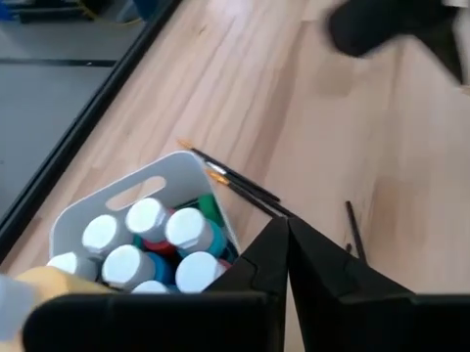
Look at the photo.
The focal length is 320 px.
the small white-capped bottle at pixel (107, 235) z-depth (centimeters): 21.7
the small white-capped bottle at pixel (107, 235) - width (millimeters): 26
